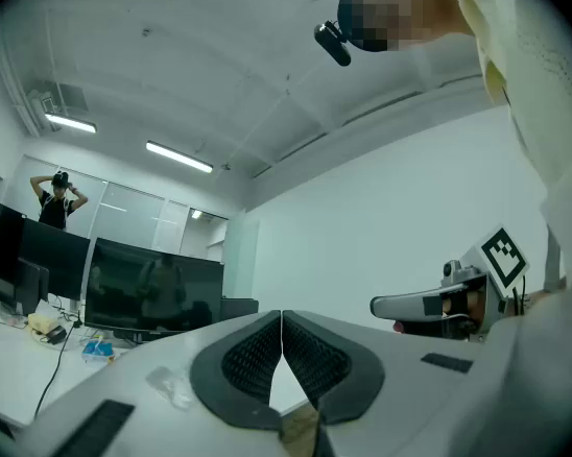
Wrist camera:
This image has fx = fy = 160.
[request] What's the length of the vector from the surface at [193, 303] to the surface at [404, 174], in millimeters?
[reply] 1942
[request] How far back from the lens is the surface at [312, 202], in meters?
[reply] 2.082
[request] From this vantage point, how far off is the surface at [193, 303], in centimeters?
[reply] 61.9
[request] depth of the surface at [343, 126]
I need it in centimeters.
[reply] 213.1
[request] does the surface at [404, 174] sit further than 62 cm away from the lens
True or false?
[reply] true
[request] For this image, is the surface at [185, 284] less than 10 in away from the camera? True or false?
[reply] false
